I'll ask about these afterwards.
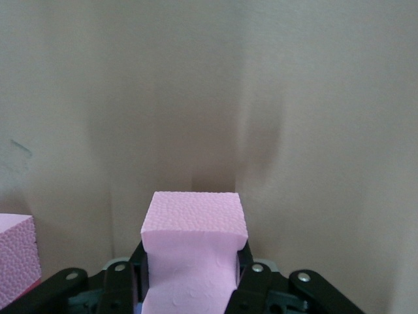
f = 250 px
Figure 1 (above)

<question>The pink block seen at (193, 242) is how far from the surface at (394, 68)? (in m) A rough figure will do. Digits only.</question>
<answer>0.17</answer>
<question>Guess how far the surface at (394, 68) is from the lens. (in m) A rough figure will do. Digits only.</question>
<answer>0.17</answer>
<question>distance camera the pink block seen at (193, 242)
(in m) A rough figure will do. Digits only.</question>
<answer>0.13</answer>
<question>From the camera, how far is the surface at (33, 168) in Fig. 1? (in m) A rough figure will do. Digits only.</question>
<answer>0.21</answer>
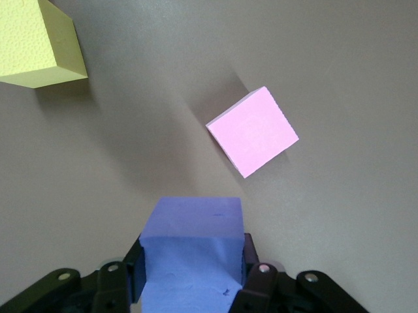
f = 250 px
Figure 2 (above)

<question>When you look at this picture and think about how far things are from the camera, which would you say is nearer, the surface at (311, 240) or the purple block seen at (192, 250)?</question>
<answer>purple block seen at (192, 250)</answer>
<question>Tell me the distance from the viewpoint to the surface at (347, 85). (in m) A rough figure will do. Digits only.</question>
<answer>0.29</answer>
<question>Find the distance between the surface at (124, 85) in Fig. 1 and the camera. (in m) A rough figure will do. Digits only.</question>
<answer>0.19</answer>
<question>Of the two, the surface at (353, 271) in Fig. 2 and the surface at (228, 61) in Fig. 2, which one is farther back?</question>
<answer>surface at (353, 271) in Fig. 2</answer>
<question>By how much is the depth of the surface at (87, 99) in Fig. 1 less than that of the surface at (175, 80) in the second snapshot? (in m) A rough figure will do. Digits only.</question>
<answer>0.09</answer>
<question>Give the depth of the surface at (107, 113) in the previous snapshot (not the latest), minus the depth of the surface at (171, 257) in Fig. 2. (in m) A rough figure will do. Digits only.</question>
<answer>0.06</answer>
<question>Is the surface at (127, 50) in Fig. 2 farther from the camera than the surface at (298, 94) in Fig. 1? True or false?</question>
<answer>True</answer>
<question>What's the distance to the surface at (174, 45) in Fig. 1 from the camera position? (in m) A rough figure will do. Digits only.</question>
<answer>0.18</answer>
